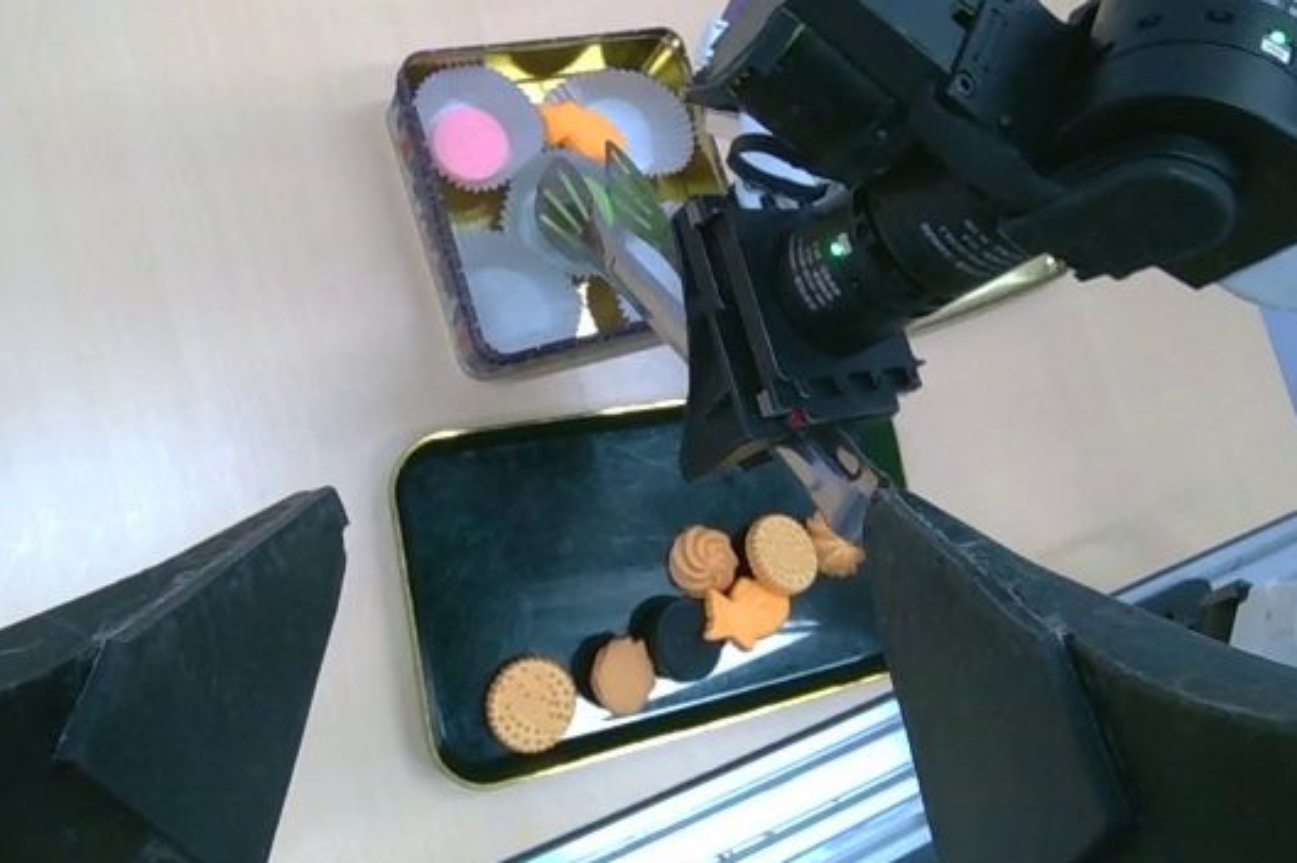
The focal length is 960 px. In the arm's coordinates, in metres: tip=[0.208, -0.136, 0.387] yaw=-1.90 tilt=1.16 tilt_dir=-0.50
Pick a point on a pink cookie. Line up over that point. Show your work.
Pink cookie: at (469, 143)
Where the gripper would land: (367, 601)
Offset right in the picture ≈ 0.037 m
Offset up in the picture ≈ 0.251 m
Picture right, in the arm's axes = (cos(yaw), sin(yaw)) = (cos(-1.90), sin(-1.90)) = (-0.323, -0.946)
Picture up, in the arm's axes = (-sin(yaw), cos(yaw)) = (0.946, -0.323)
Move = offset right · picture right + offset up · picture up = 0.037 · (-0.323, -0.946) + 0.251 · (0.946, -0.323) = (0.225, -0.116) m
New position = tip + move = (0.208, -0.136) + (0.225, -0.116) = (0.433, -0.252) m
Distance to move = √(0.225² + (-0.116)²) = 0.253 m
Lined up before the move (within 0.02 m)? 0.253 ≥ 0.02, so no
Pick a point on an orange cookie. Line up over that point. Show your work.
Orange cookie: at (533, 690)
Where the gripper would land: (367, 601)
Offset right in the picture ≈ 0.085 m
Offset up in the picture ≈ -0.045 m
Picture right, in the arm's axes = (cos(yaw), sin(yaw)) = (cos(-1.90), sin(-1.90)) = (-0.323, -0.946)
Picture up, in the arm's axes = (-sin(yaw), cos(yaw)) = (0.946, -0.323)
Move = offset right · picture right + offset up · picture up = 0.085 · (-0.323, -0.946) + (-0.045) · (0.946, -0.323) = (-0.070, -0.066) m
New position = tip + move = (0.208, -0.136) + (-0.070, -0.066) = (0.138, -0.202) m
Distance to move = √((-0.070)² + (-0.066)²) = 0.096 m
Lined up before the move (within 0.02 m)? 0.096 ≥ 0.02, so no
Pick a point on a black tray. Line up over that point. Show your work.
Black tray: at (540, 525)
Where the gripper would land: (367, 601)
Offset right in the picture ≈ 0.090 m
Offset up in the picture ≈ 0.041 m
Picture right, in the arm's axes = (cos(yaw), sin(yaw)) = (cos(-1.90), sin(-1.90)) = (-0.323, -0.946)
Picture up, in the arm's axes = (-sin(yaw), cos(yaw)) = (0.946, -0.323)
Move = offset right · picture right + offset up · picture up = 0.090 · (-0.323, -0.946) + 0.041 · (0.946, -0.323) = (0.010, -0.098) m
New position = tip + move = (0.208, -0.136) + (0.010, -0.098) = (0.218, -0.234) m
Distance to move = √(0.010² + (-0.098)²) = 0.099 m
Lined up before the move (within 0.02 m)? 0.099 ≥ 0.02, so no
